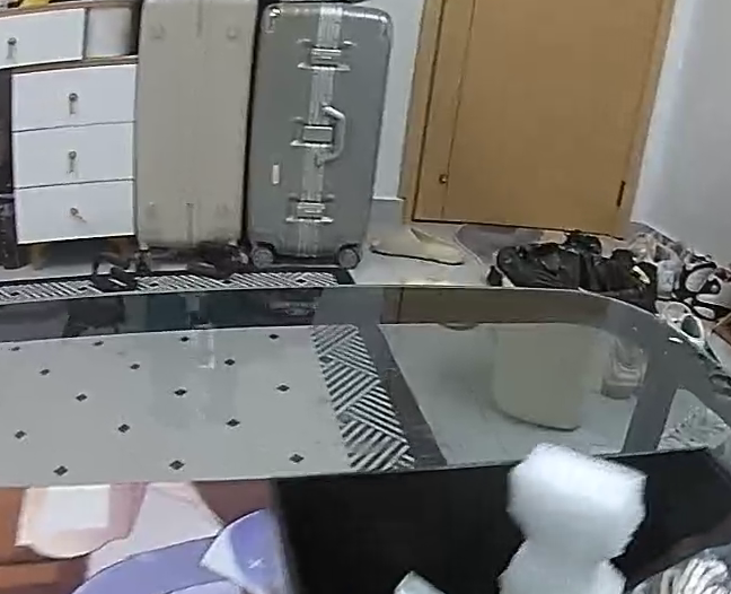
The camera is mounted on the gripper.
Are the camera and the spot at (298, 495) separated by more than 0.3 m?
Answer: nope
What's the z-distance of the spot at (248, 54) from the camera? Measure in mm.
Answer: 1558 mm
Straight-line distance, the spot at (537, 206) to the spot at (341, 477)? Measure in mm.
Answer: 2221 mm
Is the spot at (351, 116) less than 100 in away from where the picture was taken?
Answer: yep
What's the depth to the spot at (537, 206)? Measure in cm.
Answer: 230.7 cm
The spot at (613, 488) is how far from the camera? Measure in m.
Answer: 0.175 m
